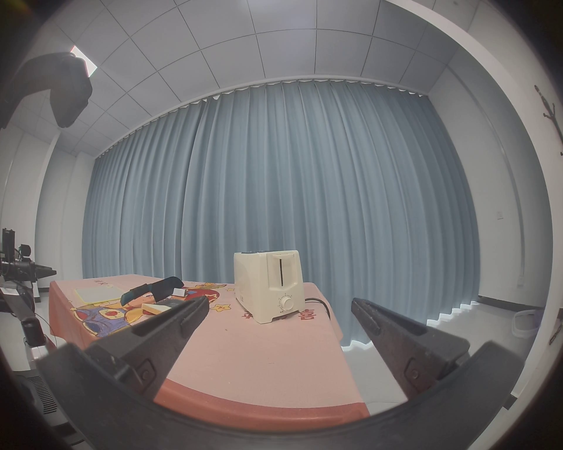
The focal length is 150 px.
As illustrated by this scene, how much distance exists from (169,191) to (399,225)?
2.217 meters

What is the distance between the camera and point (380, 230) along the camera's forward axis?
1114 millimetres

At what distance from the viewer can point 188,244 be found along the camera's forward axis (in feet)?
4.073

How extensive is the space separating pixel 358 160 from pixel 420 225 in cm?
81.7

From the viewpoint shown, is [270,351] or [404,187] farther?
[404,187]

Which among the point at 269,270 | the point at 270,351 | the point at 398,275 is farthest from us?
the point at 398,275

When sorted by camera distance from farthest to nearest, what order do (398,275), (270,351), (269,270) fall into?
(398,275) → (269,270) → (270,351)

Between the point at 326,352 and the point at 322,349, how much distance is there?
1.1cm

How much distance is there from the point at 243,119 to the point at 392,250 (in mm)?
1937

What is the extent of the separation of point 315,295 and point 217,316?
321 mm

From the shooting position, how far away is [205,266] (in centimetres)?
122.0

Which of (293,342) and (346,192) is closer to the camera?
(293,342)

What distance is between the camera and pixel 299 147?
1.285 m

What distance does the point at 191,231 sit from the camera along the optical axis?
1.268m

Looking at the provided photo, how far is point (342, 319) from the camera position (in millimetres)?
1074

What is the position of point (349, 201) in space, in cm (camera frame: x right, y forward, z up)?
(55.8, 118.7, 19.0)

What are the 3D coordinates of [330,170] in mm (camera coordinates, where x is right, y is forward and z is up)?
(414, 1229, 466)

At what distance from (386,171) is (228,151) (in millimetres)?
1492

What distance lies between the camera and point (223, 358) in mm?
185

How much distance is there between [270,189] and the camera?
4.151 ft

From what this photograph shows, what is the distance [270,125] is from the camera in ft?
4.463

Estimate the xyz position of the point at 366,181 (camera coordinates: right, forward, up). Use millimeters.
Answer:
(727, 1184, 370)

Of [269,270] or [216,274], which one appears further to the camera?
[216,274]
